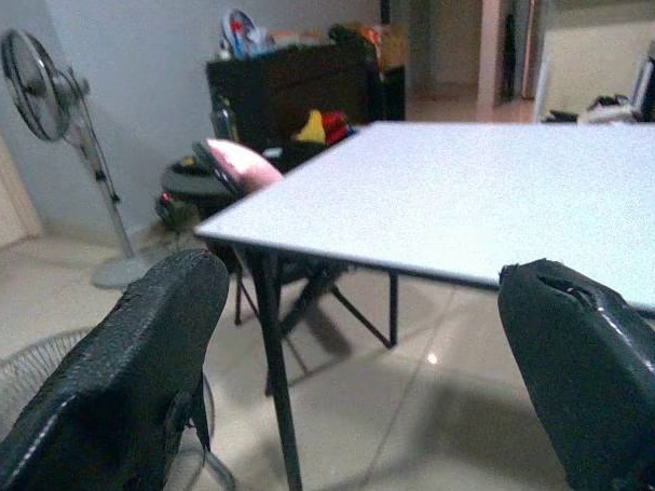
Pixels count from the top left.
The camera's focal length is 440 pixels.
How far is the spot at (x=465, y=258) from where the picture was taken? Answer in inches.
~18 in

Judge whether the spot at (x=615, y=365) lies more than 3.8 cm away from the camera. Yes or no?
yes

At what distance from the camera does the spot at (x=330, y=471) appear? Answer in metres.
~0.89 m

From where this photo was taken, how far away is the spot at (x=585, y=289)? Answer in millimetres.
~76 mm

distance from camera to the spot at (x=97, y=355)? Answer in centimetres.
~6 cm

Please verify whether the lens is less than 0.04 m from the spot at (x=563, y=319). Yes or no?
no

